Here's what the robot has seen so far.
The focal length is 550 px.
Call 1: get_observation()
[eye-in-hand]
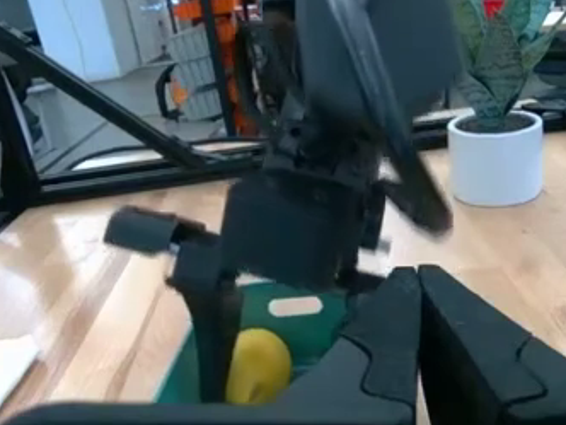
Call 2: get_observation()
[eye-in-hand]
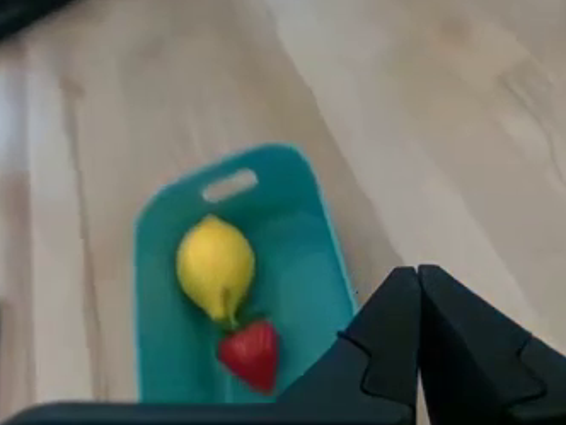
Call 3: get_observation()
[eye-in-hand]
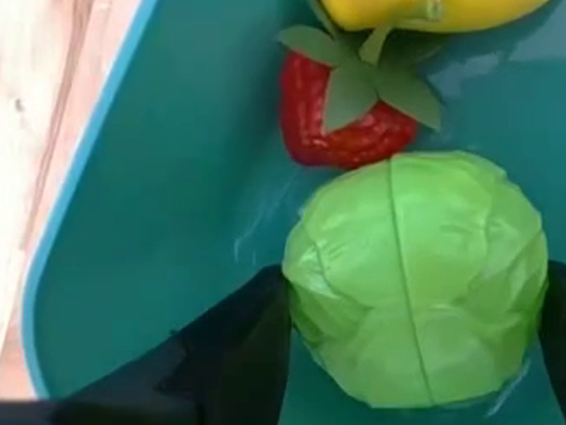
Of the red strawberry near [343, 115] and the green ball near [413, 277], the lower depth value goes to the green ball.
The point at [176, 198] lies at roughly 115 mm from the camera.
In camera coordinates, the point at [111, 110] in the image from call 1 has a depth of 697 mm.
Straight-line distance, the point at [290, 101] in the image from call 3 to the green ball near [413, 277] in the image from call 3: 52 mm.
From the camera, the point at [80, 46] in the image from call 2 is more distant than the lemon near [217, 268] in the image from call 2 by 244 mm.
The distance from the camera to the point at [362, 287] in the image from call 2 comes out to 300 mm.
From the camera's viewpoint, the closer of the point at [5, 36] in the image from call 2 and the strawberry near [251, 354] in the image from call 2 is the strawberry near [251, 354] in the image from call 2.
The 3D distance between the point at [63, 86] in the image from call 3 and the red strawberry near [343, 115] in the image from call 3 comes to 88 mm.
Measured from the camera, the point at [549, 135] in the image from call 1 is 685 mm away.
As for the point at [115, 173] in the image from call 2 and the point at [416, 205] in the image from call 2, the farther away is the point at [115, 173] in the image from call 2.
